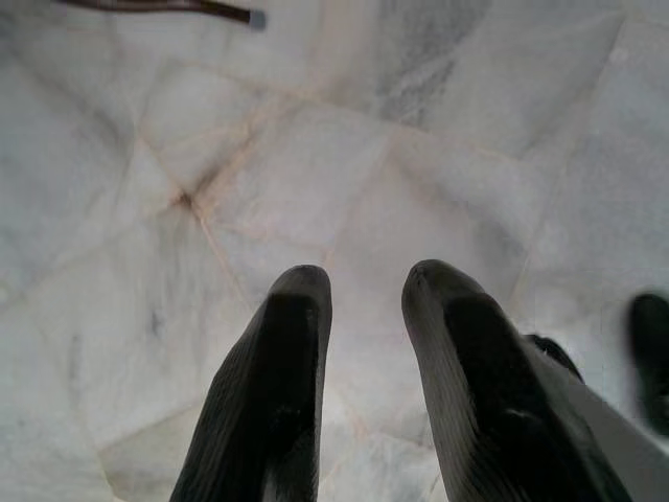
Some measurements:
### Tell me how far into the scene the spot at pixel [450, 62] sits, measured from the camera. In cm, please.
About 66.7 centimetres.

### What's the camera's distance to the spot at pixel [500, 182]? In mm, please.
652 millimetres from the camera.

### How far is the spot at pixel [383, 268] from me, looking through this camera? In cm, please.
67.7 centimetres from the camera.

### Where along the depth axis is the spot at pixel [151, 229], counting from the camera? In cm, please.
I'd say 74.9 centimetres.

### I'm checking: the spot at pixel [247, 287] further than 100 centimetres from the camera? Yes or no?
no

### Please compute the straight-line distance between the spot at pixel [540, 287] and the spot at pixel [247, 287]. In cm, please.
The distance is about 46.1 centimetres.

